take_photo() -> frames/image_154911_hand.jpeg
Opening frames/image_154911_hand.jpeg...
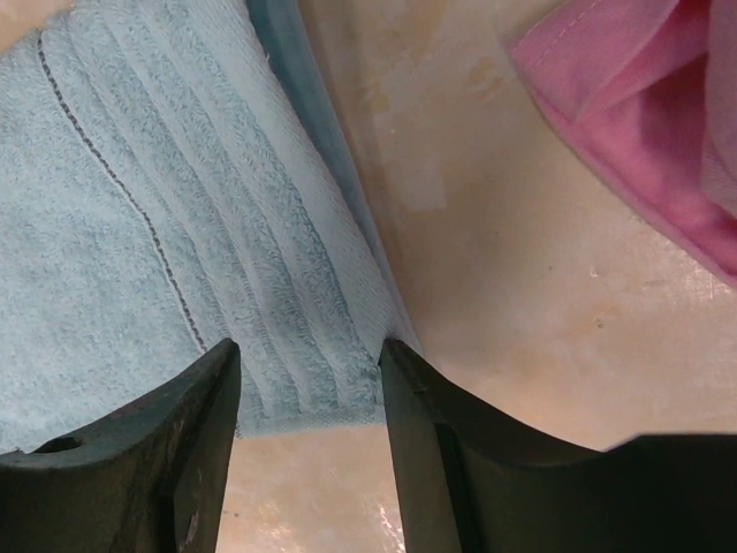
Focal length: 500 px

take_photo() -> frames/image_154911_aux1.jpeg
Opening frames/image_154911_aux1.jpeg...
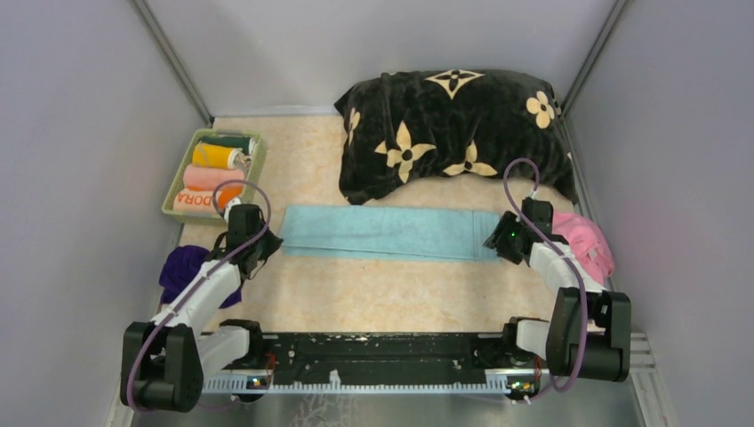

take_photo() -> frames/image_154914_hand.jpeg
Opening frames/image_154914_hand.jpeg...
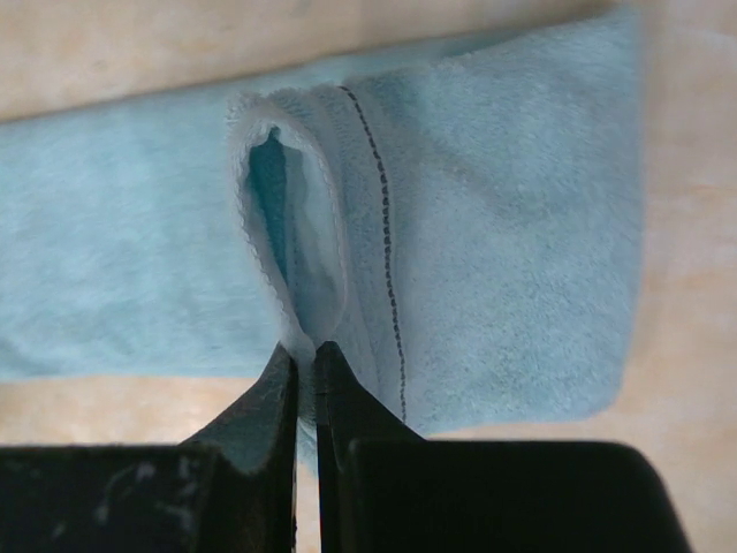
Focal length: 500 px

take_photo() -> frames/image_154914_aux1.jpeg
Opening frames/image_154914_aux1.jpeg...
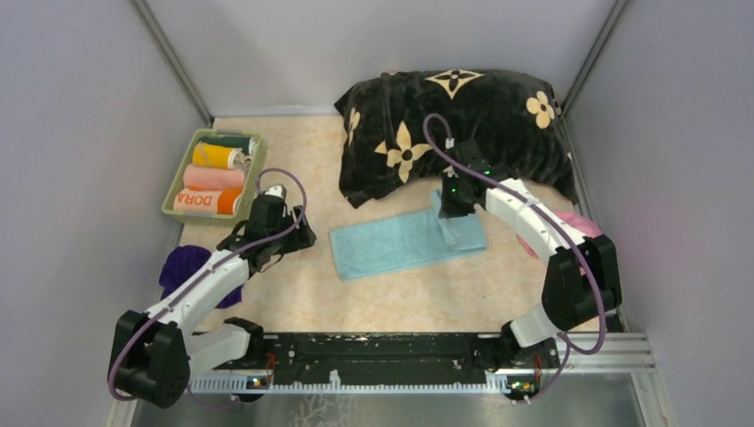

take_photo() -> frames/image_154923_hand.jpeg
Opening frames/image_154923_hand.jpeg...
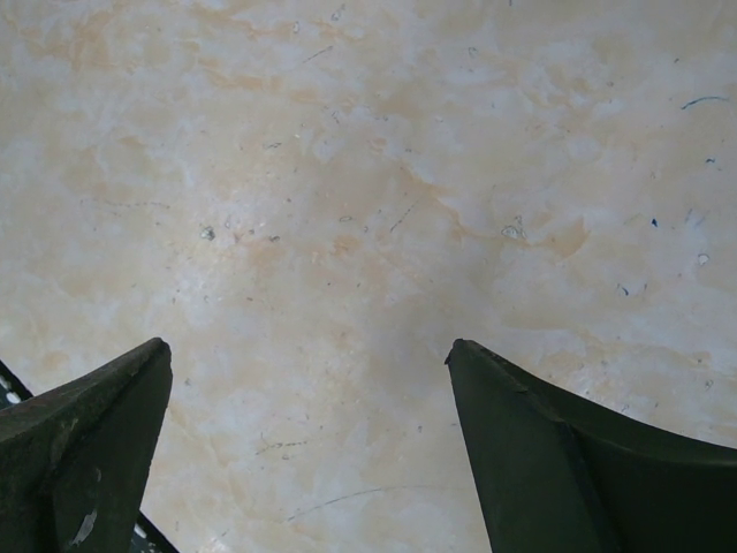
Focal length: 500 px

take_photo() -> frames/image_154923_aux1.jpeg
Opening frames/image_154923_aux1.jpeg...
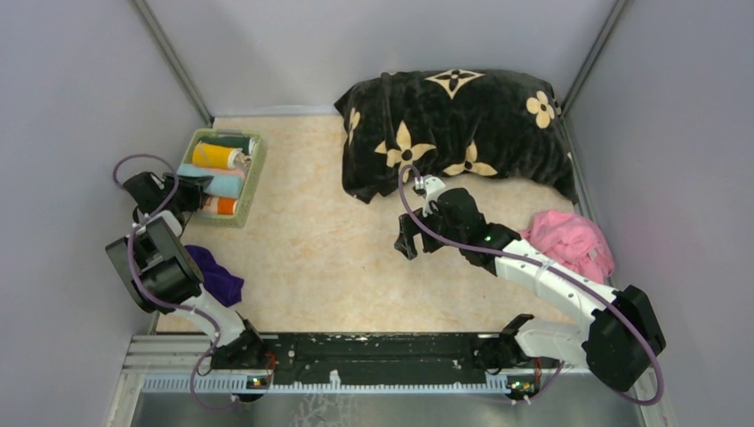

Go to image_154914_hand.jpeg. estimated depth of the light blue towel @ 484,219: 22 cm.
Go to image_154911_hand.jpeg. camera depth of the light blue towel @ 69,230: 17 cm.
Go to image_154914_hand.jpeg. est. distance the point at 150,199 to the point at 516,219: 18 cm.
